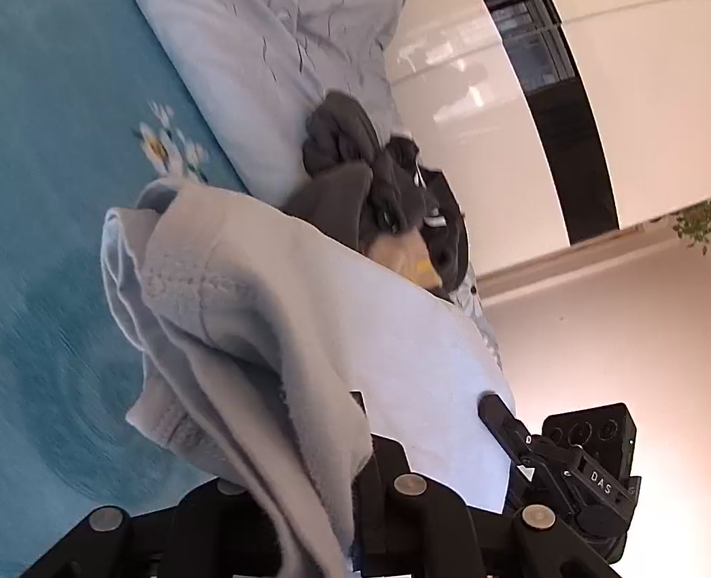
In terms of distance to the camera, between the spot at x=569, y=312 and the spot at x=34, y=110 the larger belongs to the spot at x=569, y=312.
The segment joining the spot at x=23, y=423 and the spot at x=563, y=28 has a length of 201.0 cm.
Between the spot at x=568, y=332 and the spot at x=34, y=110, the distance is 347.5 cm.
Measured from the camera, the spot at x=56, y=231 sits behind the spot at x=65, y=448 by 3.9 cm.
